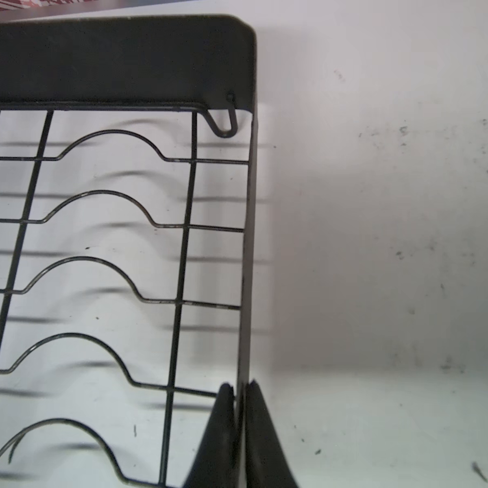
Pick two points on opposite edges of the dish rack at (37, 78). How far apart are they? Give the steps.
Actual span ~ 19.0 cm
Edges: (67, 21), (71, 453)
Span in the image = sqrt((71 - 67)**2 + (453 - 21)**2) = 432 px
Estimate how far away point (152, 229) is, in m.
0.155
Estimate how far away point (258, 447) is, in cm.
6.5
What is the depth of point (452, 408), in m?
0.131
